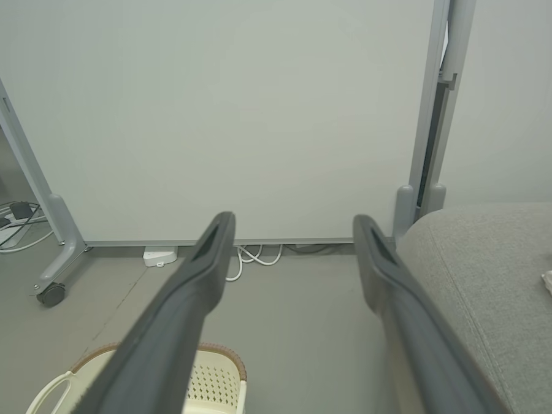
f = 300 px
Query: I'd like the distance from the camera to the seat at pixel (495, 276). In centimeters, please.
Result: About 30.6 centimeters.
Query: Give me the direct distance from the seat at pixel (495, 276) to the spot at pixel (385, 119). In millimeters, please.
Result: Around 438 millimeters, point to point.
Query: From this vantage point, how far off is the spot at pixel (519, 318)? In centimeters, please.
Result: The camera is 26.0 centimeters from the spot at pixel (519, 318).
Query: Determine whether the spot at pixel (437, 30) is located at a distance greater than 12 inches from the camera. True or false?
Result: true
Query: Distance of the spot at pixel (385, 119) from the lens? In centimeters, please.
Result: It's roughly 65.0 centimeters from the lens.
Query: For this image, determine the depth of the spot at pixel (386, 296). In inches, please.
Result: The depth is 2.9 inches.
